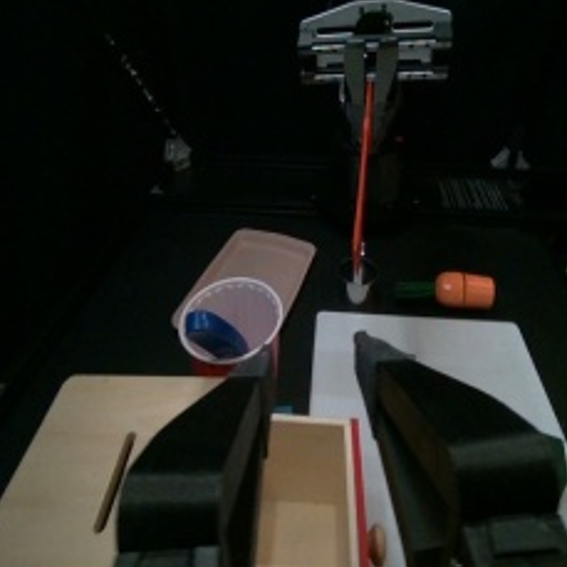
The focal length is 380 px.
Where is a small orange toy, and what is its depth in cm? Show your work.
Position in the image: (461, 288)
Edges: (434, 289), (493, 289)
Span in the image = 493 - 434 = 59 px
Actual span ~ 8.0 cm
Distance = focal length * actual span / span in the image = 380 * 8.0 / 59 = 51.5 cm
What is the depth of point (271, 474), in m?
0.325
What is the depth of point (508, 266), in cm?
61.7
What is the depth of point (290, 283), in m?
0.593
